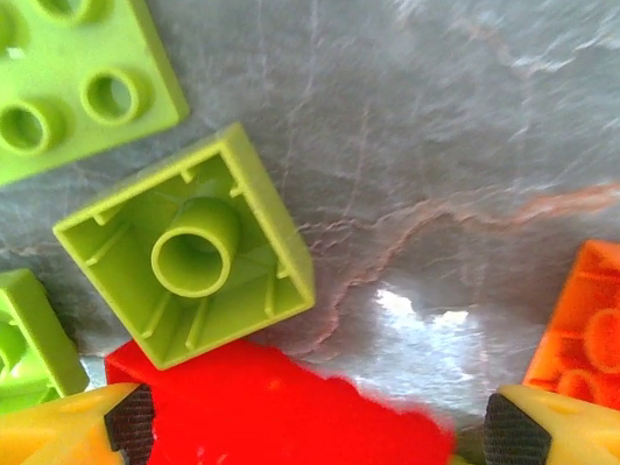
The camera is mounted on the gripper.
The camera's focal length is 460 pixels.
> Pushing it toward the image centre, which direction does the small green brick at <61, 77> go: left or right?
right
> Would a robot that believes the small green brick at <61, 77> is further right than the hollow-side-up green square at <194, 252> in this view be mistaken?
yes
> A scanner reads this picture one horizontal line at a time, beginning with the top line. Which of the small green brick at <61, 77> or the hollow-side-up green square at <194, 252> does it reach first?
the small green brick
